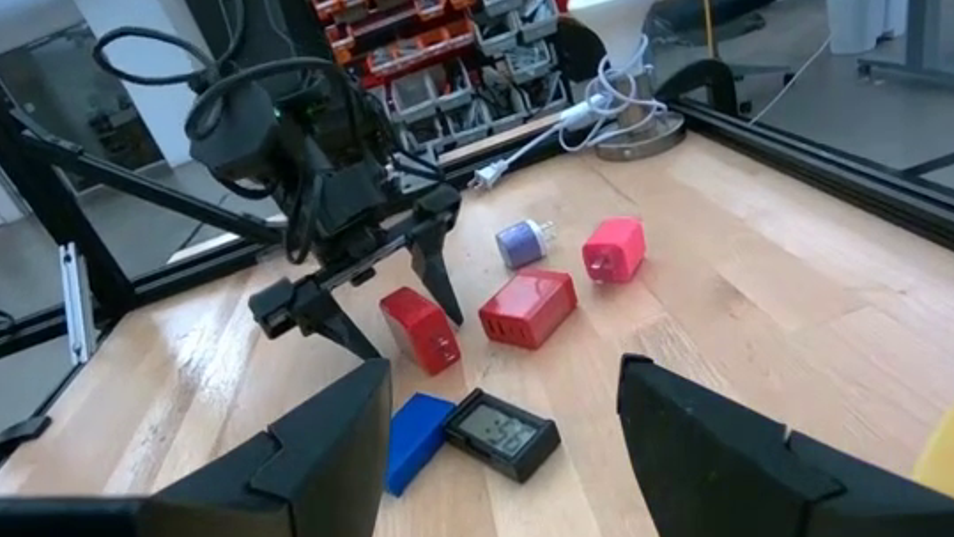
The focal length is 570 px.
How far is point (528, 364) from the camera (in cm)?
37.8
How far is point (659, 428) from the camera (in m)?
0.09
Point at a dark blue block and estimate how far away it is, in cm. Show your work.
Position in the image: (416, 422)
Edge pixels: (397, 494), (428, 396)
Apparent size = sqrt((428 - 397)^2 + (494 - 396)^2) = 103 px
Physical size ≈ 6.2 cm
Depth = focal length * physical size / apparent size = 570 * 6.2 / 103 = 34.3 cm
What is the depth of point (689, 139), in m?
0.61
